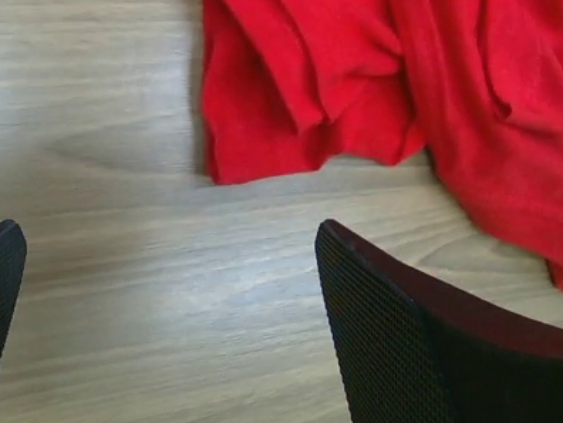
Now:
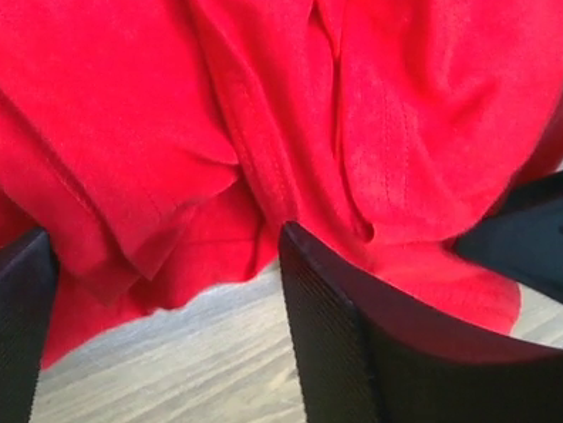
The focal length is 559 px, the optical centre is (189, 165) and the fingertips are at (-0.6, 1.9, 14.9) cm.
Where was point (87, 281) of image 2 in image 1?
[288, 105]
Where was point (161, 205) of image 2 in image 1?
[347, 58]
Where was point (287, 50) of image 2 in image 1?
out of view
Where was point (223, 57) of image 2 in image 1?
out of view
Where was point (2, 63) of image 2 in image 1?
out of view
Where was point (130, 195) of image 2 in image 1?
[328, 44]
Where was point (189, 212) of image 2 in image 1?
[361, 85]
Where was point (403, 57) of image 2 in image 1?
out of view
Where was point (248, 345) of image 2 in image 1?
[389, 222]
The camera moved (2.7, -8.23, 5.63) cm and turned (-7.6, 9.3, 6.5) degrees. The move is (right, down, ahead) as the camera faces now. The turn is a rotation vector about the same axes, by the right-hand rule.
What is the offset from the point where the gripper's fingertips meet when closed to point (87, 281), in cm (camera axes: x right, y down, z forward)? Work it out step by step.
In image 1: (288, 105)
Lens distortion: small
Without the rotation = (288, 105) rotated by (7.6, -9.3, -6.5) degrees = (186, 24)
Parallax in y = 24 − 281 = -257 px
Pixels from centre = 24 − 165 = -141 px
Depth = (focal length × move down − pixels from centre × move ahead) / parallax = (559 × (-8.23) − (-141) × 5.63) / (-257) = (-4600.57 − (-793.83)) / (-257) = -3806.74 / (-257) = 14.8 cm
Right of the camera = (x − centre x) × depth / focal length = (87 − 189) × 14.8 / 559 = -2.7 cm
Down from the camera = (y − centre y) × depth / focal length = (281 − 165) × 14.8 / 559 = 3.1 cm
Offset = (right, down, depth) − fingertips = (-2.7, 3.1, 14.8) − (-0.6, 1.9, 14.9) = (-2.1, 1.2, -0.1) cm
Between the fingers? maybe
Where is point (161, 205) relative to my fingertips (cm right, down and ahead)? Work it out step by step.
In image 1: (347, 58)
Lens distortion: small
Without the rotation = (347, 58) rotated by (7.6, -9.3, -6.5) degrees = (239, -29)
Parallax in y = -29 − 205 = -234 px
Pixels from centre = -29 − 165 = -194 px
Depth = (focal length × move down − pixels from centre × move ahead) / parallax = (559 × (-8.23) − (-194) × 5.63) / (-234) = (-4600.57 − (-1092.22)) / (-234) = -3508.35 / (-234) = 15.0 cm
Right of the camera = (x − centre x) × depth / focal length = (161 − 189) × 15.0 / 559 = -0.8 cm
Down from the camera = (y − centre y) × depth / focal length = (205 − 165) × 15.0 / 559 = 1.1 cm
Offset = (right, down, depth) − fingertips = (-0.8, 1.1, 15.0) − (-0.6, 1.9, 14.9) = (-0.2, -0.8, 0.1) cm
Between the fingers? maybe
